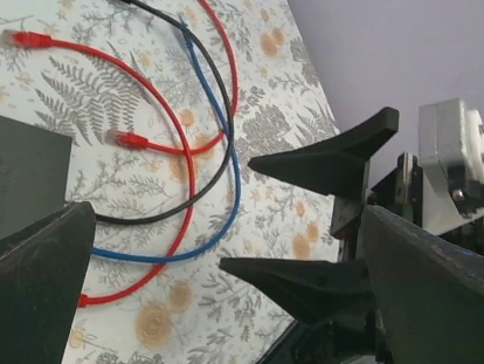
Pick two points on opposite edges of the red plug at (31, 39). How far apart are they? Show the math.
Actual span: about 4.3 cm
Edges: (1, 38), (52, 41)
Apparent span = sqrt((52 - 1)^2 + (41 - 38)^2) = 51 px
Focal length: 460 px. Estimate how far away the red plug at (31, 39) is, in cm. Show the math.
Distance from the camera = focal length * actual span / apparent span = 460 * 4.3 / 51 = 38.8 cm
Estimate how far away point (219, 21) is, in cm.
61.3
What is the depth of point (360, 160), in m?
0.336
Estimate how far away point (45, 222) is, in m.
0.121
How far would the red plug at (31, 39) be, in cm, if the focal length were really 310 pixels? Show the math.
Distance from the camera = focal length * actual span / apparent span = 310 * 4.3 / 51 = 26.1 cm
